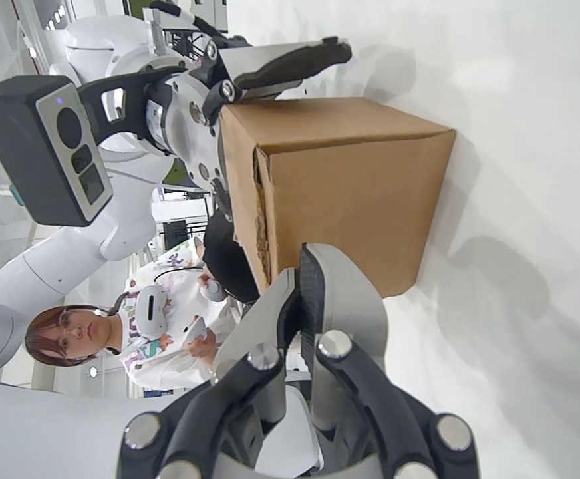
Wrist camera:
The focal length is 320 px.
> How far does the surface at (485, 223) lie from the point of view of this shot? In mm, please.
around 116 millimeters
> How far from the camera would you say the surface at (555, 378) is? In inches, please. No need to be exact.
around 4 inches
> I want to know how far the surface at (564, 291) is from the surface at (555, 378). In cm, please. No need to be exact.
around 3 centimeters
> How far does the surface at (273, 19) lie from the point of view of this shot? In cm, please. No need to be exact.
around 32 centimeters
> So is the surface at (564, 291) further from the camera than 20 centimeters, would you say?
no
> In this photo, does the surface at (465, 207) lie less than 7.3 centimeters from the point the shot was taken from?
no
